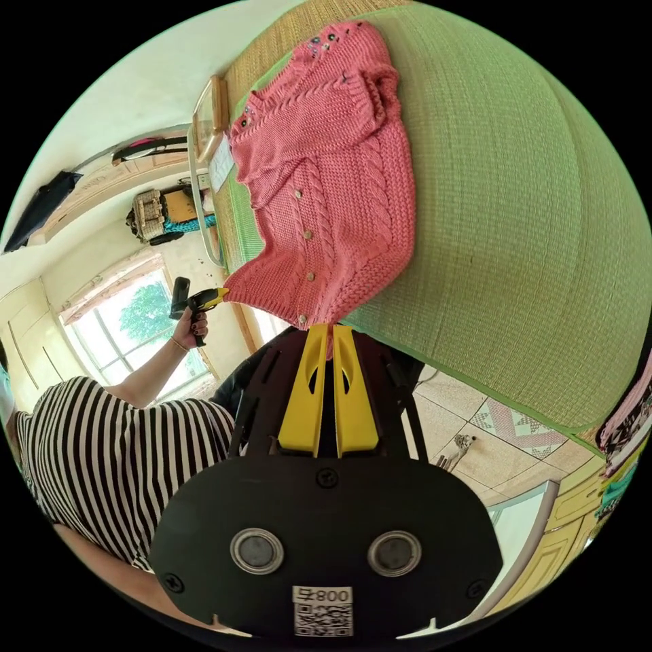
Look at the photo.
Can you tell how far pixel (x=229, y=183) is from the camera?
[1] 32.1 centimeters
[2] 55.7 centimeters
[2] 55.7 centimeters

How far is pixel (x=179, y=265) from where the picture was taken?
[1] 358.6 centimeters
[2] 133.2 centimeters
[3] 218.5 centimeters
[3] 218.5 centimeters

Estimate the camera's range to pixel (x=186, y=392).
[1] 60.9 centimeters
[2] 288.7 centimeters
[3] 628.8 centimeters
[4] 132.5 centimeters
[2] 288.7 centimeters

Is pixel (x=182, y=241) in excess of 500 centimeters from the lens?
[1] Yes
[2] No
[2] No

